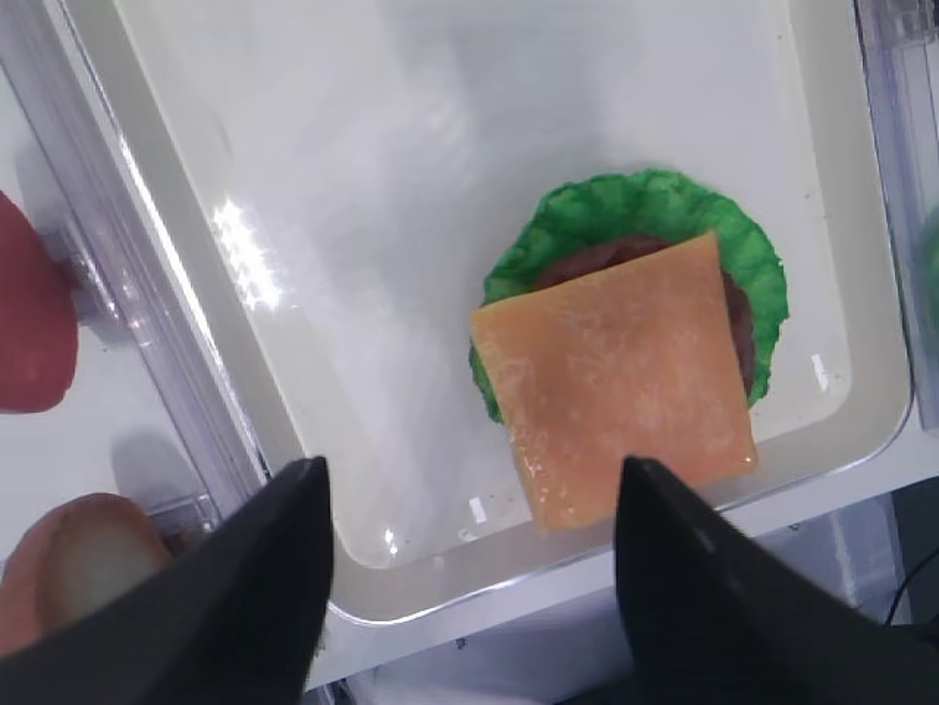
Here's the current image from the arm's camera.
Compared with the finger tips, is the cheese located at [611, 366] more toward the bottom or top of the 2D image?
Top
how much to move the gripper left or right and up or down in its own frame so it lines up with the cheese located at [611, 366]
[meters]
Right by 0.047 m; down by 0.033 m
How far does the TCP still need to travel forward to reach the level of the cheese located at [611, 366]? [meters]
0.117 m
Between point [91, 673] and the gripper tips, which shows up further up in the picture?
The gripper tips
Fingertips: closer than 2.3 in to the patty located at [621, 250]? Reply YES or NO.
NO
